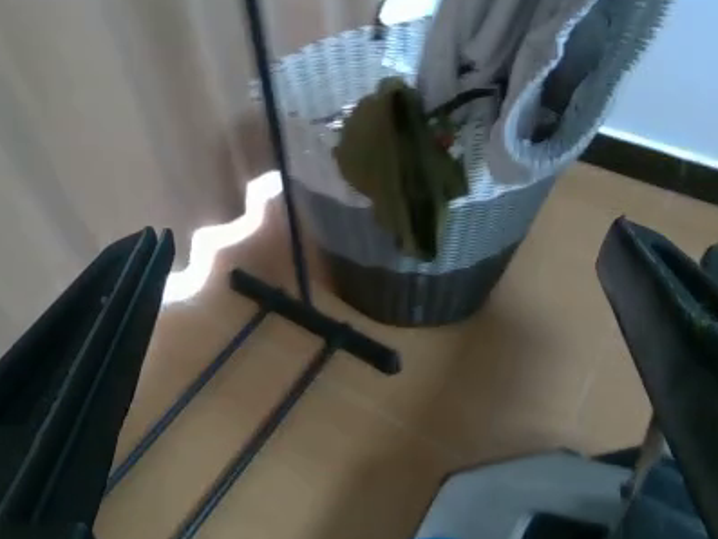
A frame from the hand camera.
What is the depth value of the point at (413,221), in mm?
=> 816 mm
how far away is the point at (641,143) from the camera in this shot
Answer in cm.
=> 141.8 cm
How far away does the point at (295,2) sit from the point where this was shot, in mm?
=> 1213 mm
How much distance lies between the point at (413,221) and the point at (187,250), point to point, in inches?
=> 22.4 in
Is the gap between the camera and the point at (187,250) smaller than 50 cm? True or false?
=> false
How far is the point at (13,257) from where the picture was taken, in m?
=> 0.862 m
